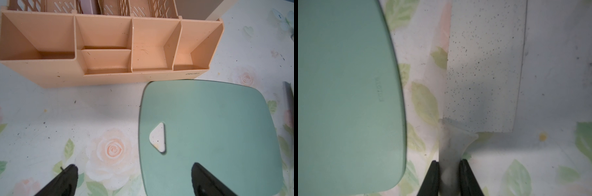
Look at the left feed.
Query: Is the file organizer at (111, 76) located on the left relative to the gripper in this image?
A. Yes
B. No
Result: A
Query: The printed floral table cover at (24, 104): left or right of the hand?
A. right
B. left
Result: B
